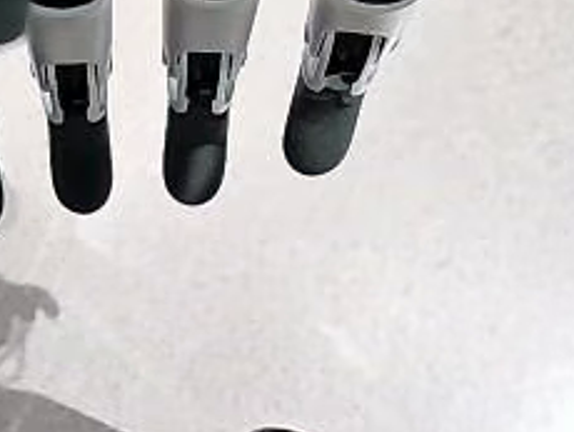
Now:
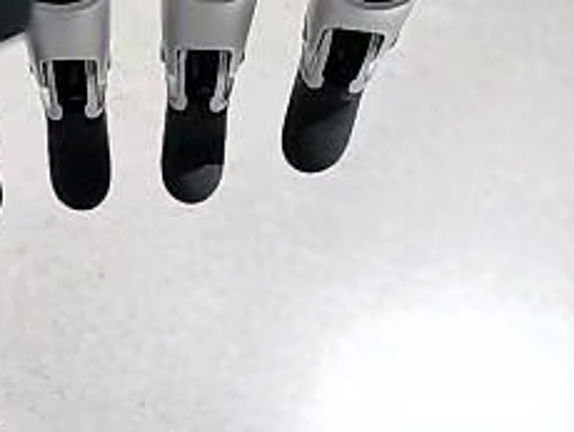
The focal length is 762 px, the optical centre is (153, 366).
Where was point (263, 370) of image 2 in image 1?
out of view
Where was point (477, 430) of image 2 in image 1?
out of view
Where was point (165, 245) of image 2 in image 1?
[566, 304]
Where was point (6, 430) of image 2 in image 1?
out of view
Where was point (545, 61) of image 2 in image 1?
out of view
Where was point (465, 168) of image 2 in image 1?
out of view
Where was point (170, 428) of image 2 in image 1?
out of view
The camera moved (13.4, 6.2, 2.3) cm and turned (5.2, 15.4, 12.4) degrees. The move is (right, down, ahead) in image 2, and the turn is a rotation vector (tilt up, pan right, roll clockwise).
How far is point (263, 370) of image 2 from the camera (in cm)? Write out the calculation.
In image 1: out of view, so can't triangulate
Depth by eye: about 64.0 cm
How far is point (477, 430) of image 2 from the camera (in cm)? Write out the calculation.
In image 1: out of view, so can't triangulate
Depth by eye: about 62.7 cm
